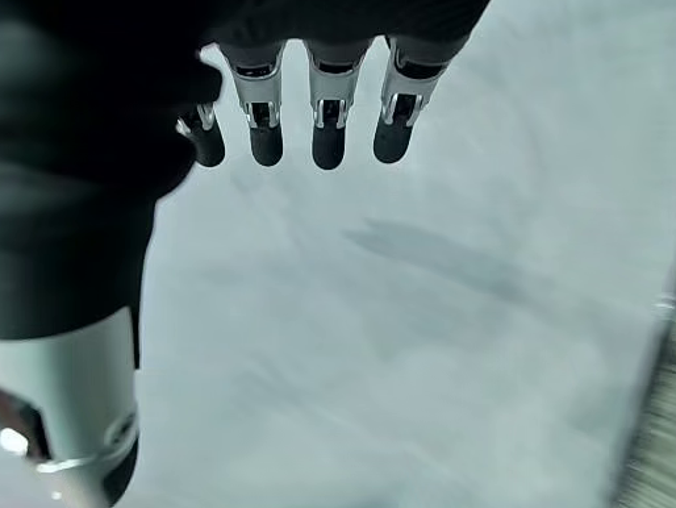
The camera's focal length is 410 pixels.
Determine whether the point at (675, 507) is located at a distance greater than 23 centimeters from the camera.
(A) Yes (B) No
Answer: (A)
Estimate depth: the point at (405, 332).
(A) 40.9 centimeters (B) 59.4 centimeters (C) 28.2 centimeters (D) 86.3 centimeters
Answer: (C)
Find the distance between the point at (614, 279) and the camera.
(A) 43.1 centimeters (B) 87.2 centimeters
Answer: (A)
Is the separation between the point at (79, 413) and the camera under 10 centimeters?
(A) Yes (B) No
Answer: (A)
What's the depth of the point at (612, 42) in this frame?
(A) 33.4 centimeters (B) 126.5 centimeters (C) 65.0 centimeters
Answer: (A)
